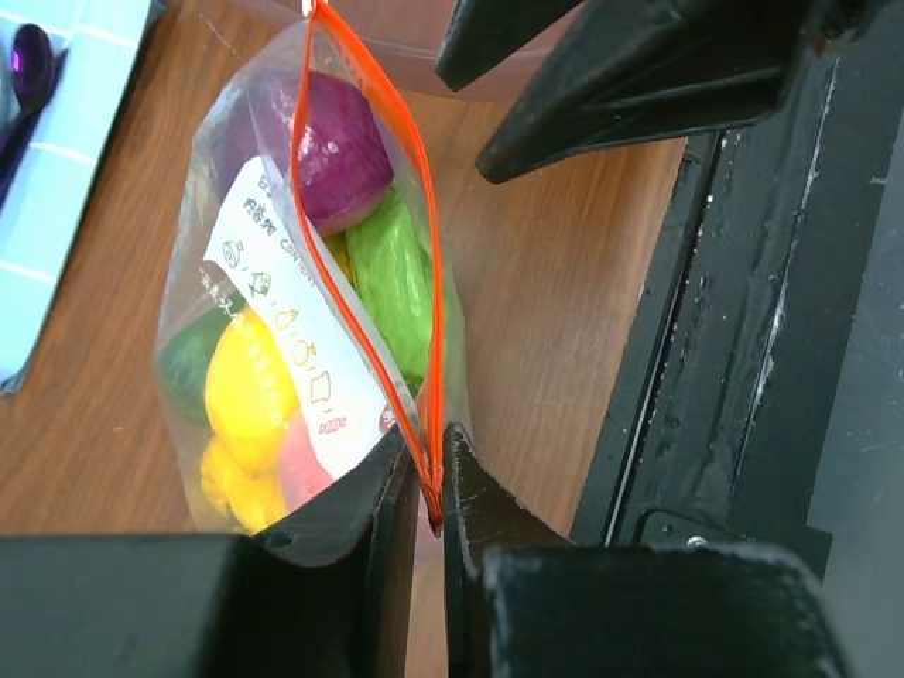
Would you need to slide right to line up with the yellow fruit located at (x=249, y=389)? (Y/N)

N

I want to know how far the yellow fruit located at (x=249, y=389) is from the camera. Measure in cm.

about 21.3 cm

